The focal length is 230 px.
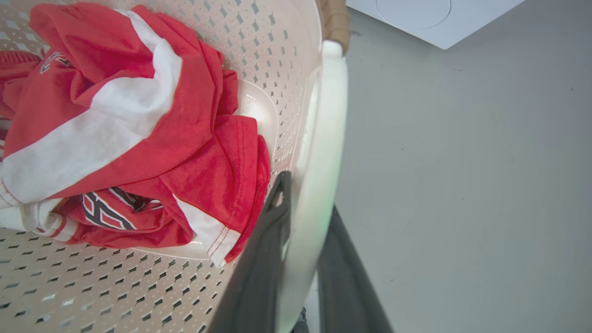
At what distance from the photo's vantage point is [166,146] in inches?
7.18

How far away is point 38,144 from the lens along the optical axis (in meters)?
0.161

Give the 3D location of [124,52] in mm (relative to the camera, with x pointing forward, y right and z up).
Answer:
(175, -132, 88)

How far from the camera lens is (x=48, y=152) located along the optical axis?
0.537 feet

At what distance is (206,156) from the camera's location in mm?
198

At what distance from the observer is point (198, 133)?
0.187 metres

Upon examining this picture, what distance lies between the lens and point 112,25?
0.176m

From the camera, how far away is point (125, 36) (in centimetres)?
17.7

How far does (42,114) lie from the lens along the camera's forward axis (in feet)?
0.539
